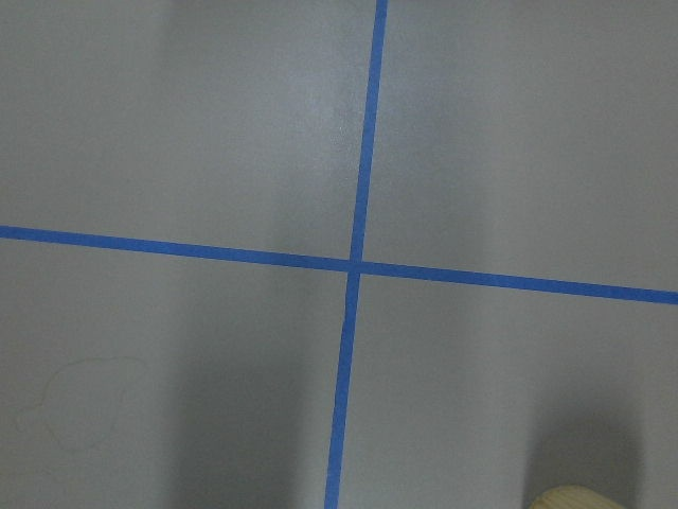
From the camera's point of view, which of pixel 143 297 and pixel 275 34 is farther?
pixel 275 34

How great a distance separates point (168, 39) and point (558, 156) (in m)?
0.351

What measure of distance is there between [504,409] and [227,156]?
0.299 metres

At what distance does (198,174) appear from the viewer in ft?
1.337

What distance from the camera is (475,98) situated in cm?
42.0

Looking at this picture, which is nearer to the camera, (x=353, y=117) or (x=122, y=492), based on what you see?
(x=122, y=492)

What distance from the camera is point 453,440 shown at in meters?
0.365

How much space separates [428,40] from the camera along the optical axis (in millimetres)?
431

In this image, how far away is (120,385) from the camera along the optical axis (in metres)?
0.375

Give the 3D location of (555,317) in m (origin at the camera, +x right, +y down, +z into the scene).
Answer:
(0.168, 0.051, 0.383)

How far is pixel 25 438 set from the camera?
0.367 meters

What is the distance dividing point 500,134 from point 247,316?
0.847ft

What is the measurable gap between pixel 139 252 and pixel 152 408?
0.122 meters

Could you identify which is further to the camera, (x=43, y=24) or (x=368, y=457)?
(x=43, y=24)

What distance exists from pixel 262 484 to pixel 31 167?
319 millimetres

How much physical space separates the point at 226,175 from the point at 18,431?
25.1 centimetres

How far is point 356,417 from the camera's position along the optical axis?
36.9 cm

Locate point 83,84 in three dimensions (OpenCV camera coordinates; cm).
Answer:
(-22.3, -14.6, 42.4)

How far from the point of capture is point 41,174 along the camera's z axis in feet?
1.339

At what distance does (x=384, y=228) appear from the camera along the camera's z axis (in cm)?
39.8

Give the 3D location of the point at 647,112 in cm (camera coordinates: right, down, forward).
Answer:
(26.2, -11.9, 41.6)
